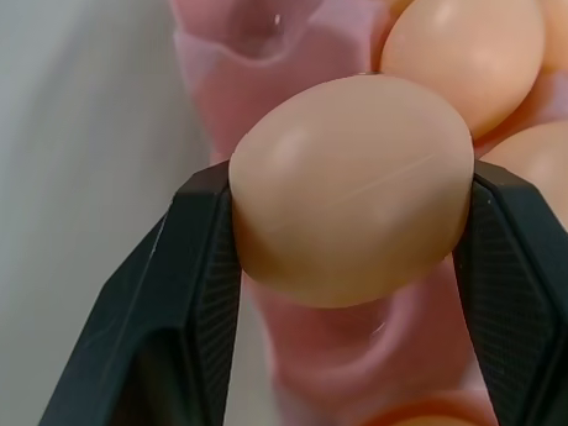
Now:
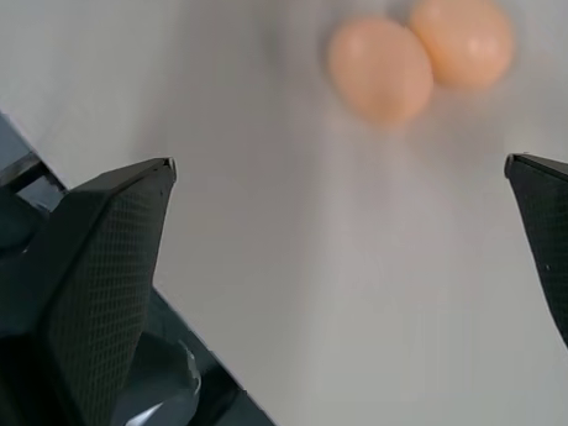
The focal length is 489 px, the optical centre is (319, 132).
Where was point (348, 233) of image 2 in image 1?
out of view
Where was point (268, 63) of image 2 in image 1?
out of view
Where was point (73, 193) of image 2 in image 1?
on the gripper
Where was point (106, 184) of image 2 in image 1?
on the gripper
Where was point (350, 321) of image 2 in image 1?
out of view
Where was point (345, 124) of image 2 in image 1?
out of view
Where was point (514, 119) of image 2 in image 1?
out of view
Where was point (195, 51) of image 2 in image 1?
out of view
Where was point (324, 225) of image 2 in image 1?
out of view
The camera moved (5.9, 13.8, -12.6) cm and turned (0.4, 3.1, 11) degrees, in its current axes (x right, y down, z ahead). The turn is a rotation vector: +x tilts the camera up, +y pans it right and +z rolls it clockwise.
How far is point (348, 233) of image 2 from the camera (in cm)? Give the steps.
In image 1: out of view, so can't triangulate
Depth by eye ≈ 19.1 cm
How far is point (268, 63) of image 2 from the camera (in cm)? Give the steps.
In image 1: out of view, so can't triangulate
Depth by eye ≈ 21.6 cm
